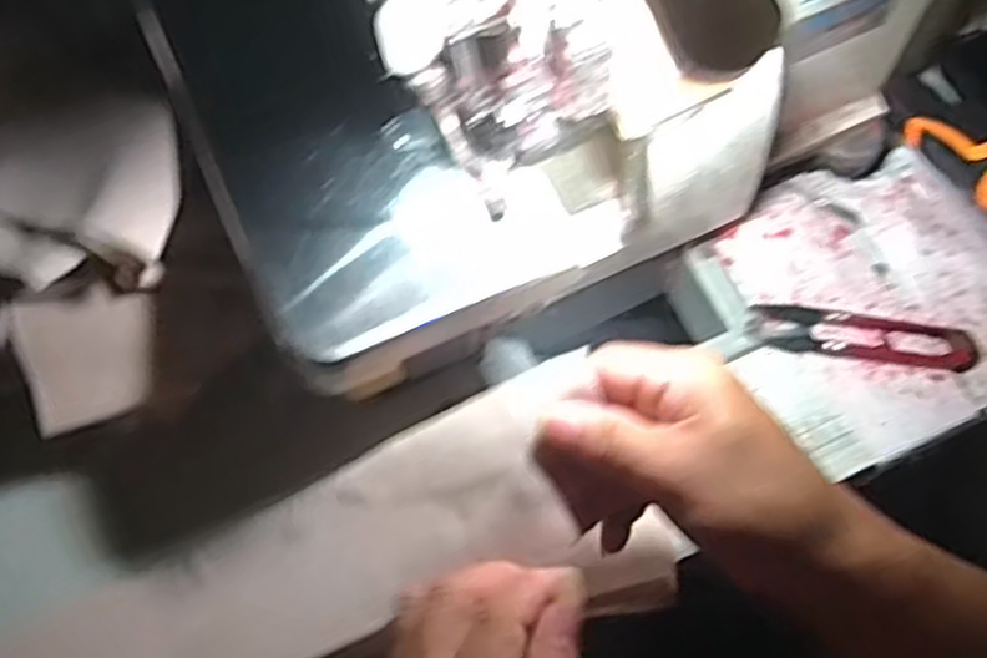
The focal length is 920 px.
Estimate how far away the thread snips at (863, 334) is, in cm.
43.7
